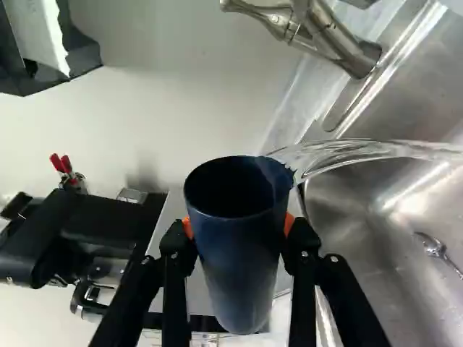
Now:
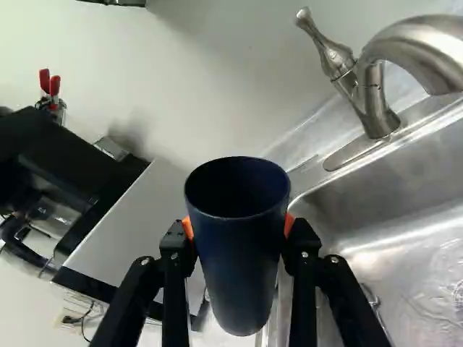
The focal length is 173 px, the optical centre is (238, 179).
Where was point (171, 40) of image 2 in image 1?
[137, 82]
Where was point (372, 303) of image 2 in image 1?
[435, 250]
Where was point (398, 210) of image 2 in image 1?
[426, 139]
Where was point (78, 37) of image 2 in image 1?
[67, 116]
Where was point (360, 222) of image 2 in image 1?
[390, 168]
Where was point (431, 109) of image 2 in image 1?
[407, 20]
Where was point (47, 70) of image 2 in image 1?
[55, 154]
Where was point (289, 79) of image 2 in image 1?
[253, 62]
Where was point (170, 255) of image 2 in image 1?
on the gripper
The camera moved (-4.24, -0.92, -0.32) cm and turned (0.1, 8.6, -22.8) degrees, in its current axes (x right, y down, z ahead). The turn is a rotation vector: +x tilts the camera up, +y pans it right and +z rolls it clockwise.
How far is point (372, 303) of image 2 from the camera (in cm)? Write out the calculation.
In image 1: (435, 250)
Lens distortion: too large to triangulate
Estimated depth ~ 35.9 cm
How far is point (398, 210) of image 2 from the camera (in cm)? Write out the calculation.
In image 1: (426, 139)
Lens distortion: too large to triangulate
Estimated depth ~ 38.0 cm
